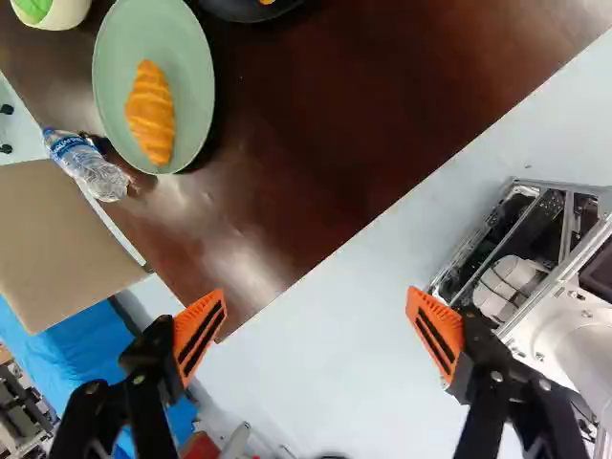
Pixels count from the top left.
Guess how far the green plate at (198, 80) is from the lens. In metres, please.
Approx. 0.322 m.

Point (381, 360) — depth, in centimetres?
Approx. 120.6 cm.

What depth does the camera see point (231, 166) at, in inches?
Approx. 13.9 in.

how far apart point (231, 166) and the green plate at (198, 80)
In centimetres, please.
Approx. 12.3 cm.

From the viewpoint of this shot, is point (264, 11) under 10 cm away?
No.

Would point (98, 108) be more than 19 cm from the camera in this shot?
Yes.

